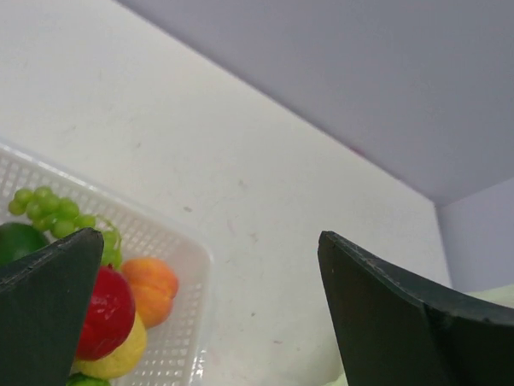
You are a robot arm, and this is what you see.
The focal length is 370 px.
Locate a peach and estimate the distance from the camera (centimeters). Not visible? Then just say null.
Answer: (151, 289), 40 centimeters
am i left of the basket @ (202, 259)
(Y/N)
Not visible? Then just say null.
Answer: N
